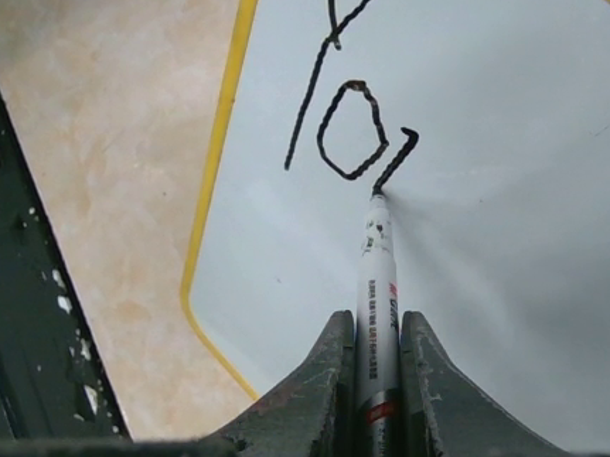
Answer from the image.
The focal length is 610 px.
1. I need to know if the spot at pixel (x=211, y=313) is closer than 0.2 m to the camera. True or false?
False.
2. I want to know how far the spot at pixel (x=432, y=153) is from the camera.
Somewhere near 0.163 m.
3. Compare the depth of the spot at pixel (x=272, y=163) and the spot at pixel (x=413, y=396); which is closer to the camera?
The spot at pixel (x=413, y=396) is nearer.
